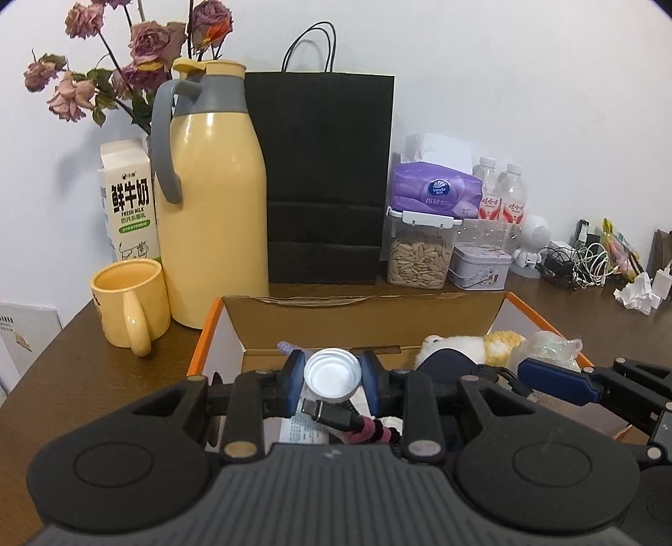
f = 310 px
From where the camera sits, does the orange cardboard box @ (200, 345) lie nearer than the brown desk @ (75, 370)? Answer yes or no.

Yes.

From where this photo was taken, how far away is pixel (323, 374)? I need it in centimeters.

Pixel (323, 374) sits about 13.8 cm away.

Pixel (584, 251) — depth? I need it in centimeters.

Somewhere near 57.2 cm.

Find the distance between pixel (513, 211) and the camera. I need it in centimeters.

Around 53.4 cm.

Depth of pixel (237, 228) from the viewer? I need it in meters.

About 0.330 m.

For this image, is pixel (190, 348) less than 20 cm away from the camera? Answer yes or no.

No.

